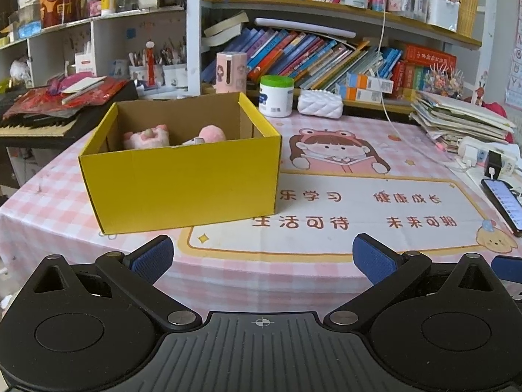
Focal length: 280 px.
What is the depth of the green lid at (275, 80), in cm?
74.9
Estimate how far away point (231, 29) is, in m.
0.760
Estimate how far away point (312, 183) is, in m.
0.464
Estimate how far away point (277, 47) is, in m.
0.814
